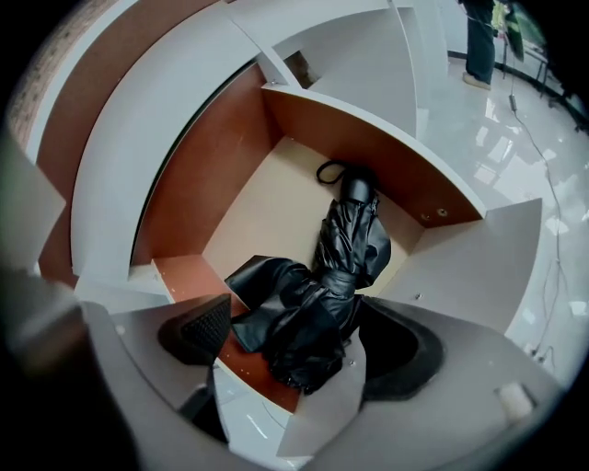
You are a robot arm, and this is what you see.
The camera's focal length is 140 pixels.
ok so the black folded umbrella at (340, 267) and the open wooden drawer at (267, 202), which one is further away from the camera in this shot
The open wooden drawer is the farther one.

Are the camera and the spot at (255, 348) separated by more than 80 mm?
Yes.

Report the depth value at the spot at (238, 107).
132 mm from the camera.

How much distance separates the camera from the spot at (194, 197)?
171 mm, roughly.

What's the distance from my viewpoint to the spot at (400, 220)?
Around 165 mm.

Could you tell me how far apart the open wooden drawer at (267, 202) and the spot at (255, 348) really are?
About 189 mm, straight-line.

